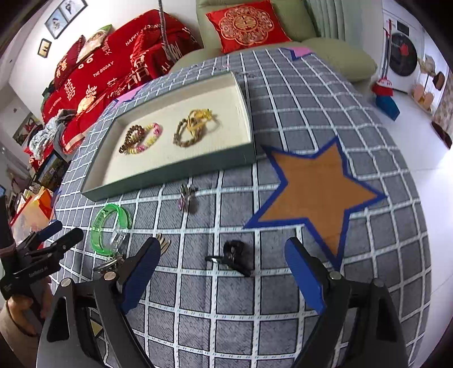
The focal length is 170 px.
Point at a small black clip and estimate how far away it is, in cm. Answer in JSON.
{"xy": [233, 248], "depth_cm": 13.9}
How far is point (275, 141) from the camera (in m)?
0.20
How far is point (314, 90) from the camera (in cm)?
23.6
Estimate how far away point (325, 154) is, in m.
0.17
